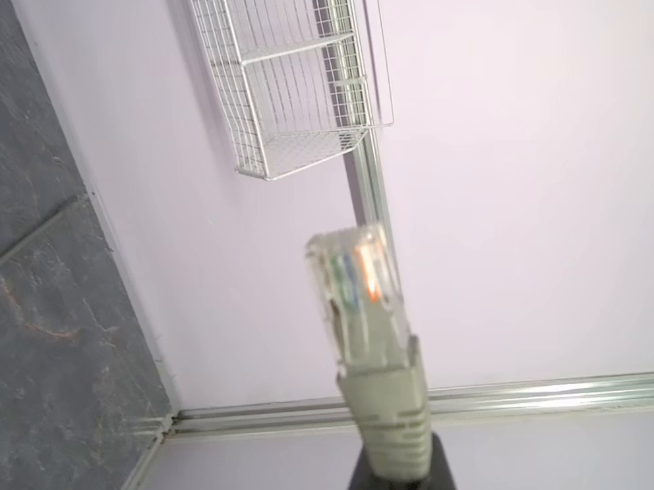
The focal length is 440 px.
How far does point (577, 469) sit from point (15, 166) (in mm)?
794

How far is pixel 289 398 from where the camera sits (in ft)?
2.674

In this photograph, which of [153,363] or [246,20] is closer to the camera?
[246,20]

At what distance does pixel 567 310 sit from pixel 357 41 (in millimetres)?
466

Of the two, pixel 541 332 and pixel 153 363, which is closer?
pixel 541 332

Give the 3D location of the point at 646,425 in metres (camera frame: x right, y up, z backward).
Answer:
(0.473, -0.252, -0.614)

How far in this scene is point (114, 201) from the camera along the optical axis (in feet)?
2.248

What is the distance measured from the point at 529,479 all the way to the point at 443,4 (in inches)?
23.54

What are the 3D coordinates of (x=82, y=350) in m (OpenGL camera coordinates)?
(-0.303, -0.121, -0.635)

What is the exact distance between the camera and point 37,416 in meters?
0.571

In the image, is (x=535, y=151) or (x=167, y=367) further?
(x=167, y=367)

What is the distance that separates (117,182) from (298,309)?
0.312 metres

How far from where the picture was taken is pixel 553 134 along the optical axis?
0.514 m

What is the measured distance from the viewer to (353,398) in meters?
0.075

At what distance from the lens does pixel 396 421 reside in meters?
0.075

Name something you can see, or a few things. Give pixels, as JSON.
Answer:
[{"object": "light grey network cable", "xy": [389, 425]}]

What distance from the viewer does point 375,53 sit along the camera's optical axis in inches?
20.11

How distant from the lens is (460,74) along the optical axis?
1.660 feet
